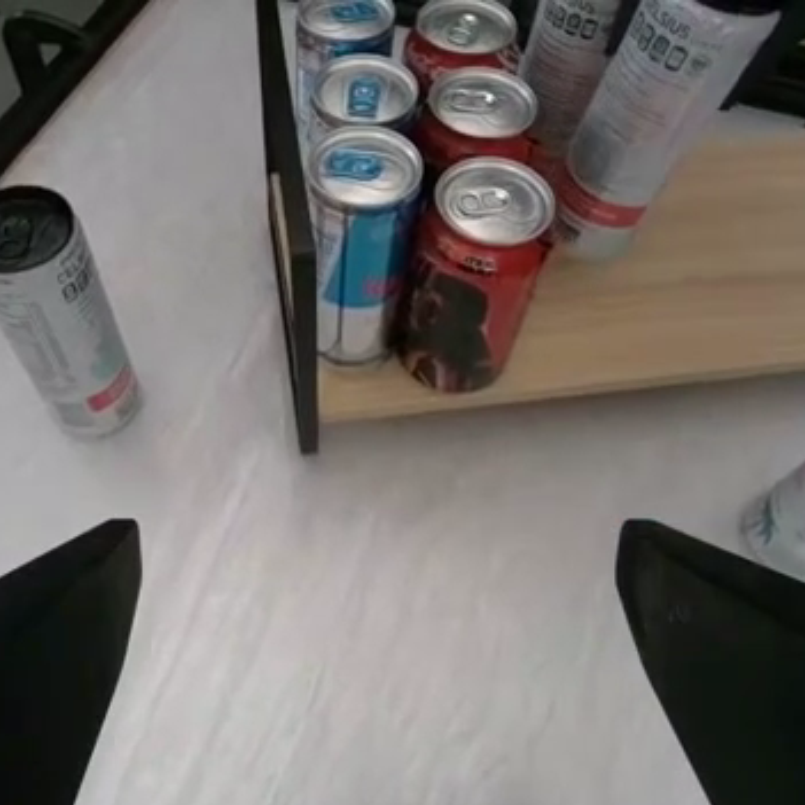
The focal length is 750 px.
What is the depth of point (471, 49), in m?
0.388
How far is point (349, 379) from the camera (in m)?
0.424
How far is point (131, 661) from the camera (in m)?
0.394
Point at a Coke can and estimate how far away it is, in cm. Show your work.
Pixel: (439, 47)
Opposite edges: (404, 47), (514, 47)
Span in the image = 514 − 404 = 110 px
Real span ≈ 5.8 cm
Distance = focal length × real span / span in the image = 750 × 5.8 / 110 = 39.5 cm
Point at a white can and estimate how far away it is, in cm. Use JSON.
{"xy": [689, 47], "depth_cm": 31.9}
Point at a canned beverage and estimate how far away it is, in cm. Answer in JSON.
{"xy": [489, 216], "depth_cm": 32.9}
